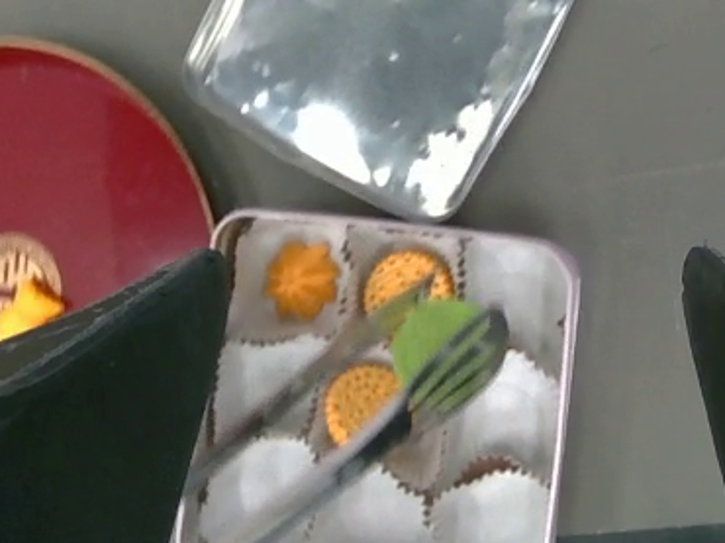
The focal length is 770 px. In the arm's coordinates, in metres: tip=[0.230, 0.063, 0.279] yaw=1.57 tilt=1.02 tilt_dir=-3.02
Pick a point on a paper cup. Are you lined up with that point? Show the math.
Paper cup: pixel (369, 540)
Where the gripper would land, going straight down: (551, 266)
Gap right in the image ≈ -0.096 m
Gap up in the image ≈ -0.141 m
Image right, in the arm's axes = (cos(yaw), sin(yaw)) = (cos(1.57), sin(1.57)) = (0.001, 1.000)
Image up, in the arm's axes = (-sin(yaw), cos(yaw)) = (-1.000, 0.001)
Move = gap right * image right + gap up * image up = -0.096 * (0.001, 1.000) + (-0.141) * (-1.000, 0.001) = (0.141, -0.096) m
New position = tip + move = (0.230, 0.063) + (0.141, -0.096) = (0.371, -0.033) m
Distance to move = sqrt(0.141^2 + (-0.096)^2) = 0.171 m
Lined up (within 0.02 m)? 0.171 >= 0.02, so no
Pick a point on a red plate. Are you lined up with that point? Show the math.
Red plate: pixel (8, 161)
Where the gripper would land, going straight down: (551, 266)
Gap right in the image ≈ -0.333 m
Gap up in the image ≈ 0.062 m
Image right, in the arm's axes = (cos(yaw), sin(yaw)) = (cos(1.57), sin(1.57)) = (0.001, 1.000)
Image up, in the arm's axes = (-sin(yaw), cos(yaw)) = (-1.000, 0.001)
Move = gap right * image right + gap up * image up = -0.333 * (0.001, 1.000) + 0.062 * (-1.000, 0.001) = (-0.062, -0.333) m
New position = tip + move = (0.230, 0.063) + (-0.062, -0.333) = (0.168, -0.270) m
Distance to move = sqrt((-0.062)^2 + (-0.333)^2) = 0.339 m
Lined up (within 0.02 m)? 0.339 >= 0.02, so no
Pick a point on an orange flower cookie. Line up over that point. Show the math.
Orange flower cookie: pixel (304, 271)
Where the gripper would land, going straight down: (551, 266)
Gap right in the image ≈ -0.134 m
Gap up in the image ≈ -0.004 m
Image right, in the arm's axes = (cos(yaw), sin(yaw)) = (cos(1.57), sin(1.57)) = (0.001, 1.000)
Image up, in the arm's axes = (-sin(yaw), cos(yaw)) = (-1.000, 0.001)
Move = gap right * image right + gap up * image up = -0.134 * (0.001, 1.000) + (-0.004) * (-1.000, 0.001) = (0.004, -0.134) m
New position = tip + move = (0.230, 0.063) + (0.004, -0.134) = (0.234, -0.071) m
Distance to move = sqrt(0.004^2 + (-0.134)^2) = 0.134 m
Lined up before the move (within 0.02 m)? 0.134 >= 0.02, so no
